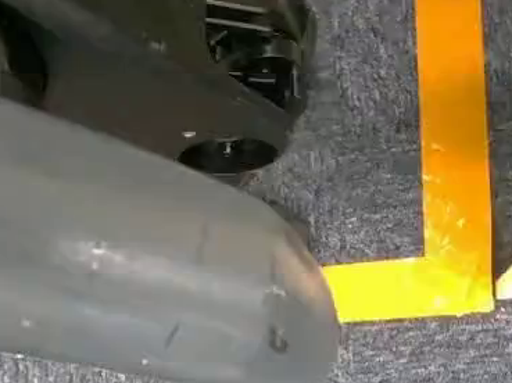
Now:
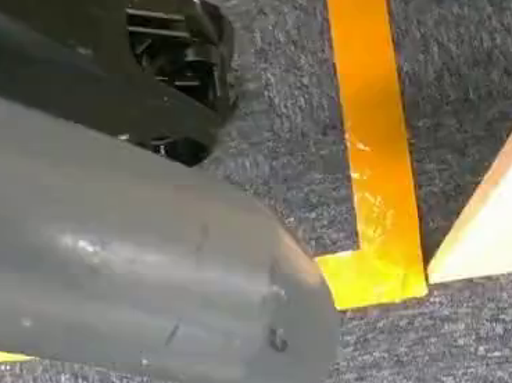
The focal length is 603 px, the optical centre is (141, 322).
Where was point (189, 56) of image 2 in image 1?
[268, 52]
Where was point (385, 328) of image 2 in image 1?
[443, 341]
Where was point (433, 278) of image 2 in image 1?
[502, 293]
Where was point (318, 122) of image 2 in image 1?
[392, 118]
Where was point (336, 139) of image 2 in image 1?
[410, 137]
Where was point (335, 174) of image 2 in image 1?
[405, 174]
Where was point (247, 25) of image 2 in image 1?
[325, 9]
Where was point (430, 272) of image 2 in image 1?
[499, 287]
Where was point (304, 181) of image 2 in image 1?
[371, 180]
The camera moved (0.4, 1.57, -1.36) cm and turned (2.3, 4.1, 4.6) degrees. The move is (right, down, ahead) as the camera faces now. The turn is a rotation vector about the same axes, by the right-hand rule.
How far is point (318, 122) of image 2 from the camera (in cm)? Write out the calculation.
Match in image 1: (392, 118)
Lens distortion: small
Corrected for the turn = (392, 118) rotated by (-2.3, -4.1, -4.6) degrees = (325, 132)
Disparity in y = 132 − 122 = 10 px
Pixels from centre = 132 − 322 = -190 px
Depth = (focal length × move down − pixels from centre × move ahead) ÷ disparity = (603 × 1.57 − (-190) × (-1.36)) ÷ 10 = (946.71 − 258.4) ÷ 10 = 688.31 ÷ 10 = 68.8 cm
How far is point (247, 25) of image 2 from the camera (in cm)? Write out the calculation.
Match in image 1: (325, 9)
Lens distortion: small
Corrected for the turn = (325, 9) rotated by (-2.3, -4.1, -4.6) degrees = (252, 33)
Disparity in y = 33 − 25 = 8 px, too small to triangulate
Estimated depth ≈ 71.5 cm
